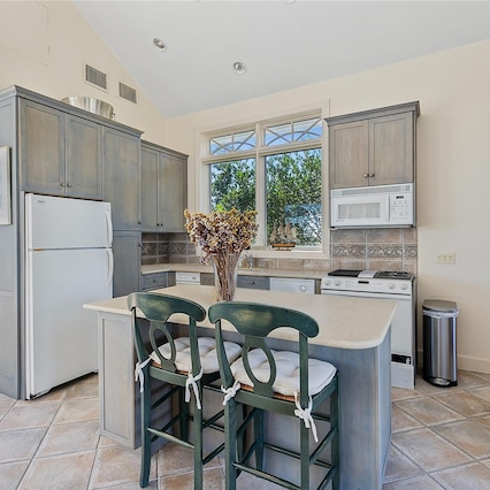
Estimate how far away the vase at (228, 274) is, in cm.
190.5
